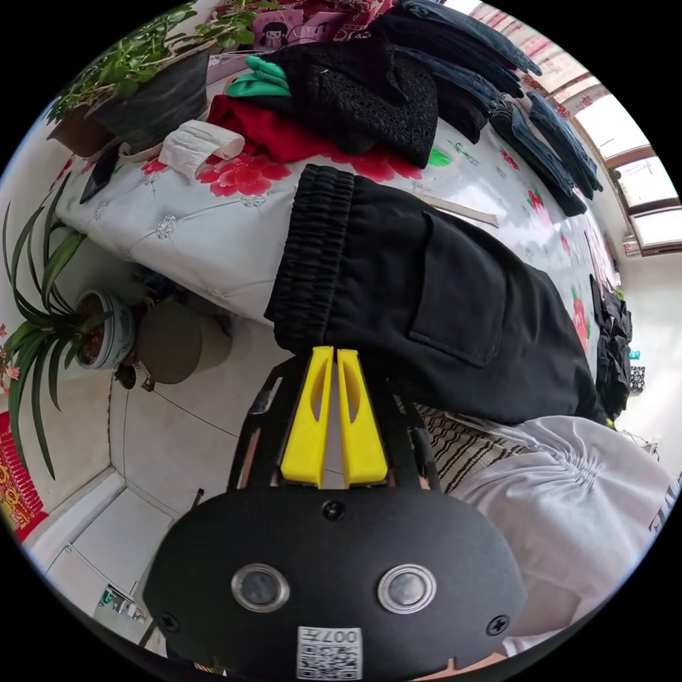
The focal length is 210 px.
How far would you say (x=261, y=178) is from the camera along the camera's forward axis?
0.660 feet

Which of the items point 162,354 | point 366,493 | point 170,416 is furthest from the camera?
point 170,416

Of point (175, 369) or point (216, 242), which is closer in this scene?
point (216, 242)

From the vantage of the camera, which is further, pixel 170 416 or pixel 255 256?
pixel 170 416

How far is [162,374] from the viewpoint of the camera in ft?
1.733

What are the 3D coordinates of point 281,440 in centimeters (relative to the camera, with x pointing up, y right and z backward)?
(-3.6, -2.1, -6.8)

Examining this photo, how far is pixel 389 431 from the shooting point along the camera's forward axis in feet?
0.242

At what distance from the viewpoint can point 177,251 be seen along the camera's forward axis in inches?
7.24

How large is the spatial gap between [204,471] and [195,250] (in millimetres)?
1201

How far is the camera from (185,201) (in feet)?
0.583

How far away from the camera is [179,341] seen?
0.552m

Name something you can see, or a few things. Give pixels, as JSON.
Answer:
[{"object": "potted leafy plant", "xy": [151, 69]}, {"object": "ceramic pot", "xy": [92, 335]}, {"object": "black elastic-waisted cotton pants", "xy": [425, 298]}, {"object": "red garment", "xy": [270, 132]}, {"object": "black knitted garment", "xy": [358, 99]}]

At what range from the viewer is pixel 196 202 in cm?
18.1

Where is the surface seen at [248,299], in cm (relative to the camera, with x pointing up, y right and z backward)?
(4.7, -10.4, -21.9)

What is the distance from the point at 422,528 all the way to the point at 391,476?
22 millimetres

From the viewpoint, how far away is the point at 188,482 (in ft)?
2.673

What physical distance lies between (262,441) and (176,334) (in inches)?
27.64
